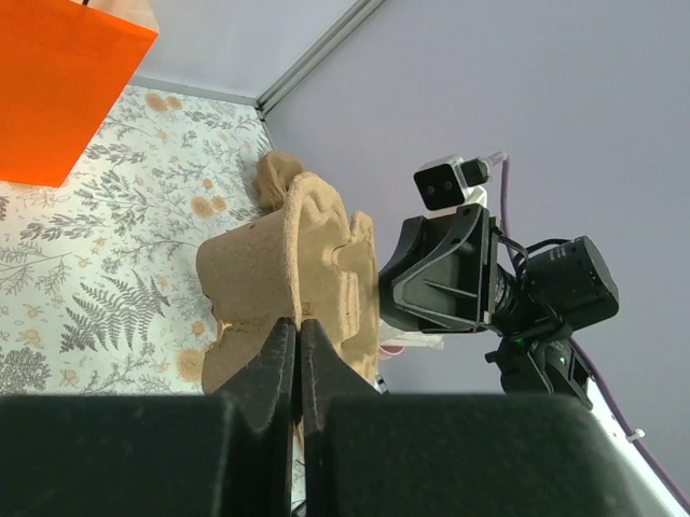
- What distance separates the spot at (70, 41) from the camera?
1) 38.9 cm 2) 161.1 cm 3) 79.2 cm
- 1
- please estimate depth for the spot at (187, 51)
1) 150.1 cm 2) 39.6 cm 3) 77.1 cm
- 3
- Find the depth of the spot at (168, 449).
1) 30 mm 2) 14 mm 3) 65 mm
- 1
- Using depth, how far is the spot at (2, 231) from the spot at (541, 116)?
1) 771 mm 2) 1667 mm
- 1
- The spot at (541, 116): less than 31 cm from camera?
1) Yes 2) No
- 2
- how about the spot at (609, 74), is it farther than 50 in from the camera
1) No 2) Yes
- 1
